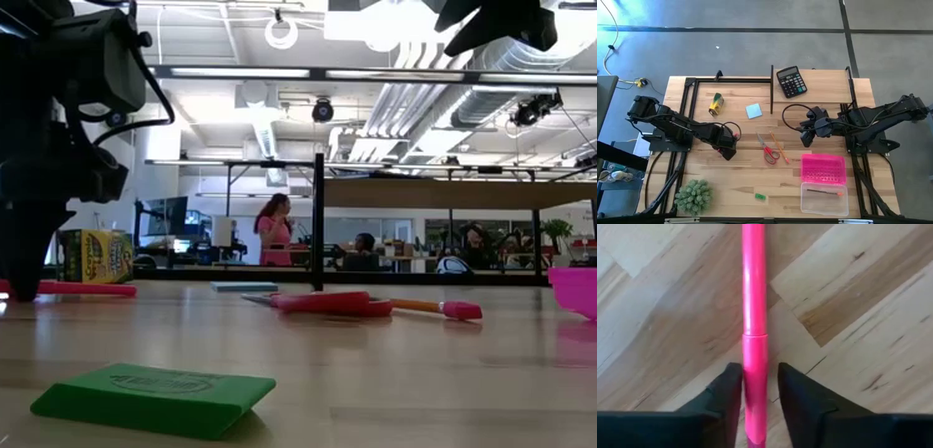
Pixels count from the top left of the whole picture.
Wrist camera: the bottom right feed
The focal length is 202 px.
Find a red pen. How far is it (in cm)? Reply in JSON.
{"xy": [754, 298], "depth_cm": 8.9}
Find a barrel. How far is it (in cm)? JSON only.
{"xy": [754, 367], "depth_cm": 9.5}
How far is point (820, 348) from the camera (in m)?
0.107
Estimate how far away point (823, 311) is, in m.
0.102
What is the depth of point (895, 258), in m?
0.096
